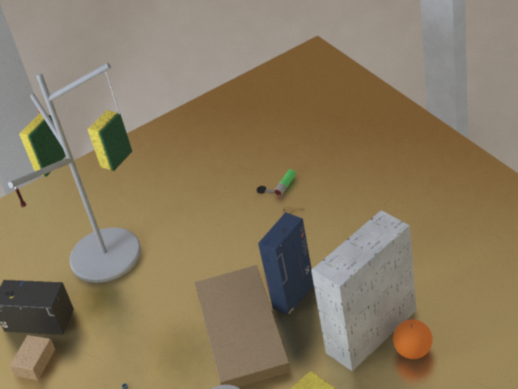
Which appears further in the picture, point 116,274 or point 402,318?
point 116,274

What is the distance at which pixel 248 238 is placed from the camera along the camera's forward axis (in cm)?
201.2

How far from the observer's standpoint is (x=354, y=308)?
1.654m

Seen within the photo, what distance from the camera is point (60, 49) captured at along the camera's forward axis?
382.2 cm

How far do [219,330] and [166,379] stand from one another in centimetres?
12.7

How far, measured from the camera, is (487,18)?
3543mm

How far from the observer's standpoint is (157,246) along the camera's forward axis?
2.035 meters

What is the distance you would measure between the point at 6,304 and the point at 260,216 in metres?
0.523

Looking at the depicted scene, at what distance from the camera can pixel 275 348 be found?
1765mm

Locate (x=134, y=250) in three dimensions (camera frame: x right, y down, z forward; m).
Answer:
(-0.246, 0.110, 2.018)

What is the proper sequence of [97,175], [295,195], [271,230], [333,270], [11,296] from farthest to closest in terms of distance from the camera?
[97,175] > [295,195] > [11,296] > [271,230] > [333,270]

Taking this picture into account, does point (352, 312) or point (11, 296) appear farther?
point (11, 296)

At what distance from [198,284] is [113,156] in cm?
29.2

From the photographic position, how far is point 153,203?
6.996 feet

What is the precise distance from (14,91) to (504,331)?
68.23 inches

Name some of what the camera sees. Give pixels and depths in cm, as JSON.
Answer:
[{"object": "box", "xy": [286, 263], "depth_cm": 178.2}]

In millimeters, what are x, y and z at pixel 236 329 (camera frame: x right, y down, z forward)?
(-39, 239, 1810)

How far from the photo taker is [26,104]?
117.91 inches
